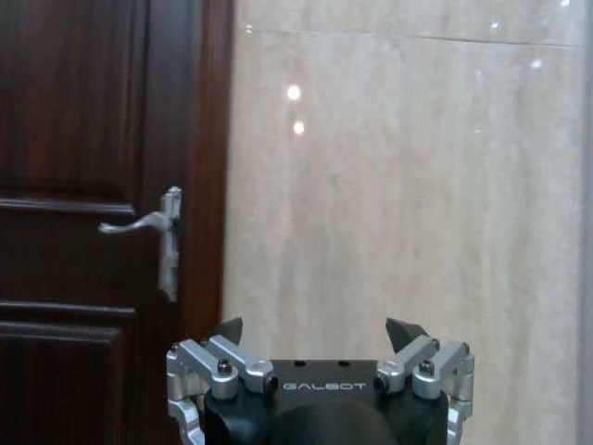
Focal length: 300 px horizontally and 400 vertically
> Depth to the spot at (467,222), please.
The depth is 42.5 centimeters.
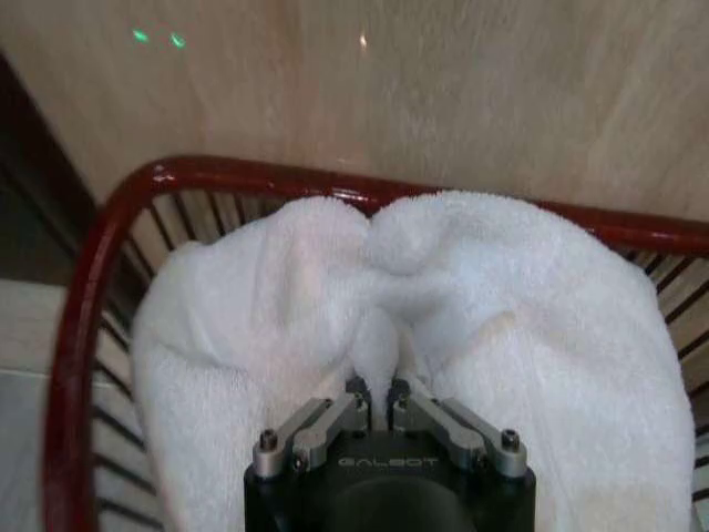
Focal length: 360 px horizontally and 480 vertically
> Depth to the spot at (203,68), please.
The depth is 18.8 centimeters.
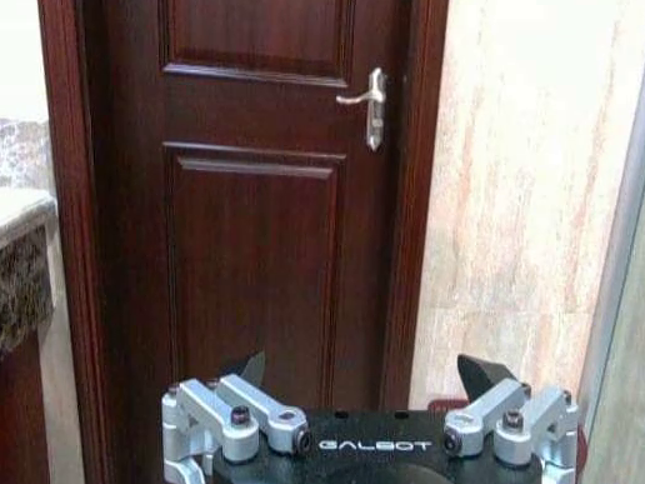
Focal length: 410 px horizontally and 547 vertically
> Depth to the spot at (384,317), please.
The depth is 104.6 centimeters.
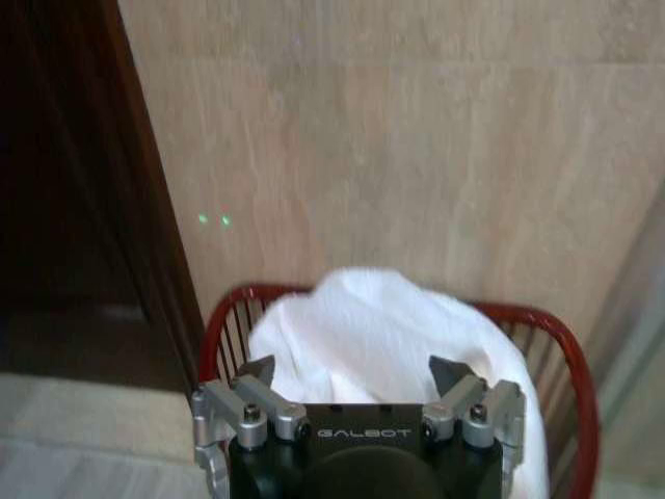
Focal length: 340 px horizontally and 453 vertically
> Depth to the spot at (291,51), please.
The depth is 29.9 centimeters.
